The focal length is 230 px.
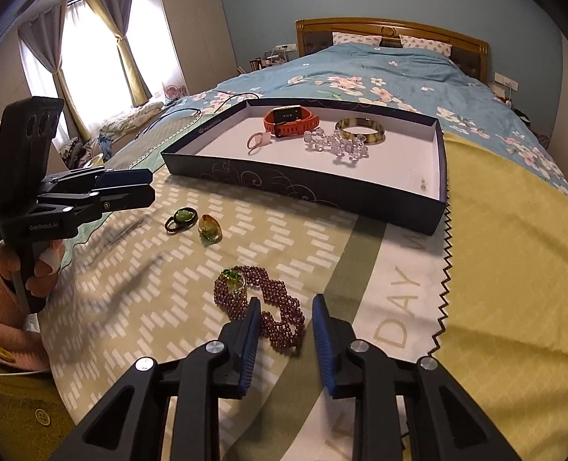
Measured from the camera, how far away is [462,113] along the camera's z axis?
1.888ft

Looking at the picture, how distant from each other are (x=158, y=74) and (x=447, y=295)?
2.966 meters

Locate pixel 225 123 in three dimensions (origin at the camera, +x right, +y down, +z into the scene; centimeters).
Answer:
(-8.9, -16.7, 32.8)

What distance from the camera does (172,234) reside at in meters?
0.190

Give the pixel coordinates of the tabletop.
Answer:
[139,325]

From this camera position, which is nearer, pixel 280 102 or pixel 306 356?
pixel 306 356

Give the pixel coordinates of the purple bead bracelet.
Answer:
[262, 301]

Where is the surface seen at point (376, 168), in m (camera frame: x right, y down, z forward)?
(0.089, -0.061, 0.209)

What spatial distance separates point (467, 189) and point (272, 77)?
1177 millimetres

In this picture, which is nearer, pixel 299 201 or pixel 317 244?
pixel 317 244

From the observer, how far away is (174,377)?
0.202ft

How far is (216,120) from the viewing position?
31.2cm

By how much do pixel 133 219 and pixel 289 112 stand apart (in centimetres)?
24.4

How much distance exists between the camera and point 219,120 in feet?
1.035

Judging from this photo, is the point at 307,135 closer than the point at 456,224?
No

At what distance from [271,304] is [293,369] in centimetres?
4.2

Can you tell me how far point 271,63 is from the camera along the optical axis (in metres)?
2.049

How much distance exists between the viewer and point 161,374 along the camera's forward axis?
0.203ft

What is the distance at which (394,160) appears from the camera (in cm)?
21.6
